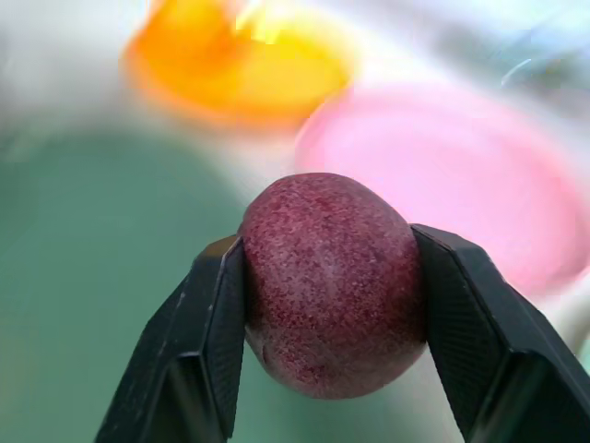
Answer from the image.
(1) Looking at this photo, what's the depth of point (x=282, y=329)? [cm] Return JSON.
Solution: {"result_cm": 8.0}
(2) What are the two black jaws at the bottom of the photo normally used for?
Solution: They are used for gripping and picking up objects.
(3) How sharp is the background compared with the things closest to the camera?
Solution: The background is very blurry, while the things closest to the camera are much sharper.
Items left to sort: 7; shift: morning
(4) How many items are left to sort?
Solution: There are 7 items left to sort.
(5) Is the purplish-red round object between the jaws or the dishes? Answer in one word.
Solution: Jaws
